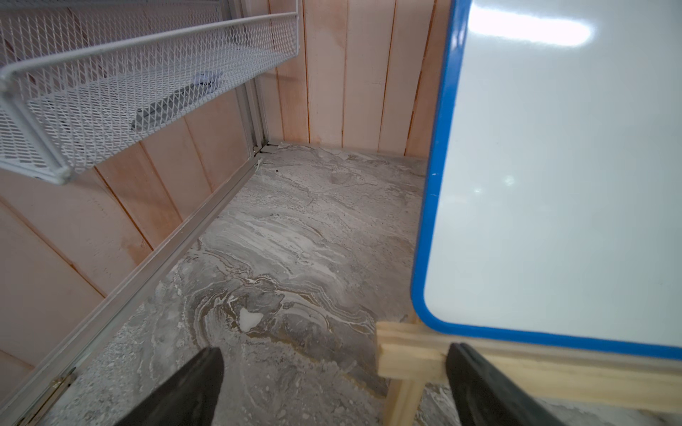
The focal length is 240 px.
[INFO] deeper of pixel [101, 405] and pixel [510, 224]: pixel [101, 405]
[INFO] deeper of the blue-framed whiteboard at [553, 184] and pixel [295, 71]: pixel [295, 71]
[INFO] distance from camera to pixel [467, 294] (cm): 10.6
